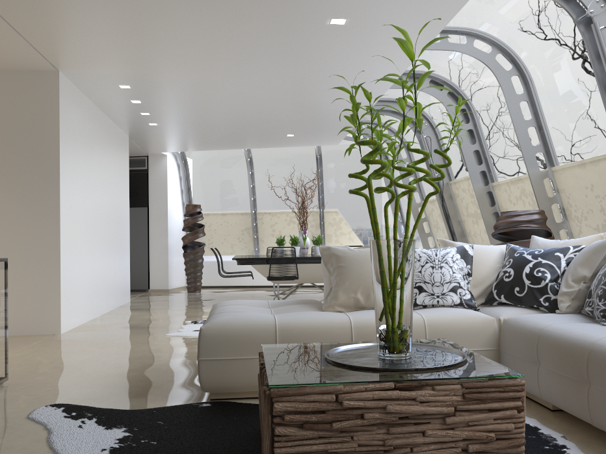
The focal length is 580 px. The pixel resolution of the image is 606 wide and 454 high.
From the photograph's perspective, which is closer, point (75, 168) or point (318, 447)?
point (318, 447)

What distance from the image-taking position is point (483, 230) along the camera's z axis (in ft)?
28.2

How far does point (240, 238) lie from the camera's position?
13333mm

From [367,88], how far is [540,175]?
2.35 meters

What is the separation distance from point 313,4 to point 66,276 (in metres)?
4.06

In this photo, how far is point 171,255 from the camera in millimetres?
12372

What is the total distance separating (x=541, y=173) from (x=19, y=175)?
5.72m

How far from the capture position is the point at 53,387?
151 inches

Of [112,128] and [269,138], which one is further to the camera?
[269,138]

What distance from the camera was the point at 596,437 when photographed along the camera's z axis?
2690 millimetres

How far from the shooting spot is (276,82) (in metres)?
6.99

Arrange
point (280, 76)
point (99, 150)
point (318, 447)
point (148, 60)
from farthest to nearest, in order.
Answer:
1. point (99, 150)
2. point (280, 76)
3. point (148, 60)
4. point (318, 447)

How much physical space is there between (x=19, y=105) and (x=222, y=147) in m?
5.29

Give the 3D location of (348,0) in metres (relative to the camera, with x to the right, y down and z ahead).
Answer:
(0.37, -1.83, 4.69)

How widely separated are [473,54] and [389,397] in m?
5.17

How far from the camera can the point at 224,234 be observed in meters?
13.4

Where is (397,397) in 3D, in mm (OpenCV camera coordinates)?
(342, 617, 2081)

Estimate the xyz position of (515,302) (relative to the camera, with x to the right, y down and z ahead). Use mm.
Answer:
(1404, 502, 3796)

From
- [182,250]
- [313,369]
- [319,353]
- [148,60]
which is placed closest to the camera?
[313,369]

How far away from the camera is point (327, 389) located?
207 cm

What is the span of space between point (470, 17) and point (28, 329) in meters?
5.74

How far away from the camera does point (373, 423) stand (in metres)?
2.08

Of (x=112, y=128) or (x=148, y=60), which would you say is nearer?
(x=148, y=60)
